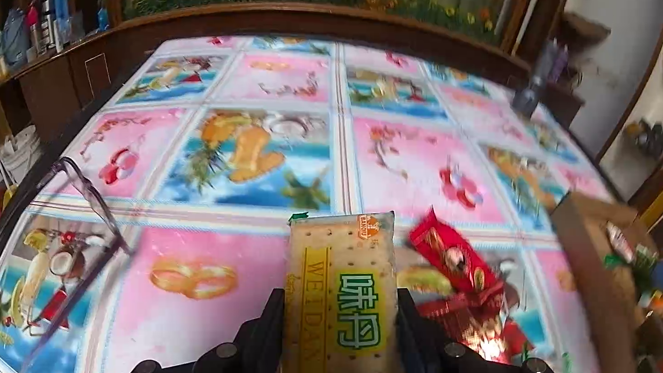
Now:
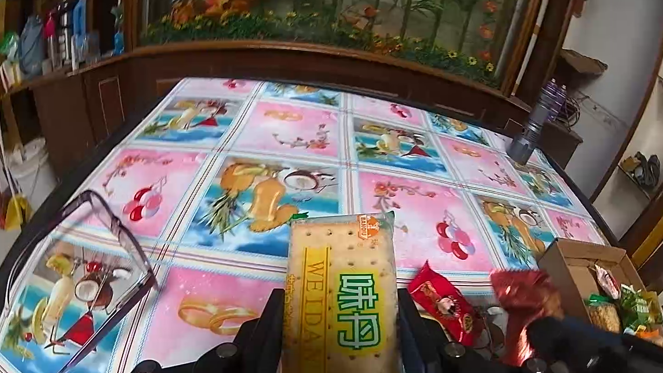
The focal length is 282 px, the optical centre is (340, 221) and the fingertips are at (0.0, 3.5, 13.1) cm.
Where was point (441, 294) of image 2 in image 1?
[448, 244]
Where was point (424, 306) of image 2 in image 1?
[429, 260]
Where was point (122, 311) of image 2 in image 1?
[89, 280]
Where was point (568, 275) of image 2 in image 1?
[584, 232]
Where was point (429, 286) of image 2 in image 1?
[435, 234]
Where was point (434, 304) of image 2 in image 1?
[441, 258]
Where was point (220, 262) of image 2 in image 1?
[197, 217]
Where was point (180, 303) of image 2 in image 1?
[152, 266]
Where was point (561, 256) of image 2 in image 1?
[575, 212]
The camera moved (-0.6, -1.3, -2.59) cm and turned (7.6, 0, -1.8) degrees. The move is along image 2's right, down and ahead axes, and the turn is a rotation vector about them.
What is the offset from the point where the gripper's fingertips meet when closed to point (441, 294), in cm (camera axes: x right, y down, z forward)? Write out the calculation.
In image 1: (448, 244)
Lens distortion: small
Without the rotation = (448, 244) rotated by (-7.6, 0, 1.8) degrees = (449, 286)
Disparity in x = 449 - 441 = 8 px, too small to triangulate
Estimated depth: about 18.1 cm
Right of the camera: about 6.9 cm
Down from the camera: about 5.0 cm
From the fingertips = (right, down, depth) - fingertips = (6.9, 5.0, 18.1) - (0.0, 3.5, 13.1) = (6.9, 1.5, 5.0) cm
Between the fingers? no
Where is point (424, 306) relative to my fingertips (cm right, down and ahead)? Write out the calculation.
In image 1: (429, 260)
Lens distortion: small
Without the rotation = (429, 260) rotated by (-7.6, 0, 1.8) degrees = (430, 302)
Disparity in x = 430 - 424 = 6 px, too small to triangulate
Estimated depth: about 17.3 cm
Right of the camera: about 5.5 cm
Down from the camera: about 5.5 cm
From the fingertips = (right, down, depth) - fingertips = (5.5, 5.5, 17.3) - (0.0, 3.5, 13.1) = (5.5, 2.0, 4.2) cm
Between the fingers? no
